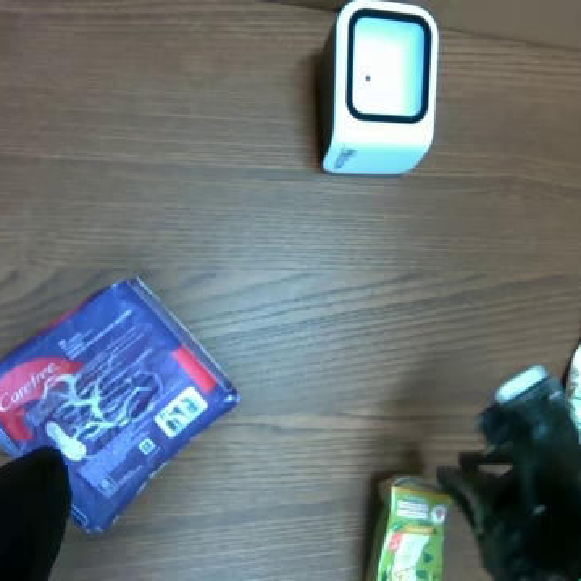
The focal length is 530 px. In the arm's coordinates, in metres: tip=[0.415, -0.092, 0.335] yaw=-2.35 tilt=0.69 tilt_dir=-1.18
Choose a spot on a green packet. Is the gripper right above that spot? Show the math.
Green packet: pixel (413, 554)
Going straight down, the gripper lands at: (205, 404)
Error right in the picture ≈ 0.168 m
Error up in the picture ≈ -0.118 m
Picture right, in the arm's axes = (cos(yaw), sin(yaw)) = (cos(-2.35), sin(-2.35)) = (-0.703, -0.711)
Picture up, in the arm's axes = (-sin(yaw), cos(yaw)) = (0.711, -0.703)
Move = error right × picture right + error up × picture up = 0.168 × (-0.703, -0.711) + (-0.118) × (0.711, -0.703) = (-0.202, -0.036) m
Goal = tip + move = (0.415, -0.092) + (-0.202, -0.036) = (0.213, -0.128) m
Distance to move = √((-0.202)² + (-0.036)²) = 0.205 m
Lined up (within 0.02 m)? 0.205 ≥ 0.02, so no
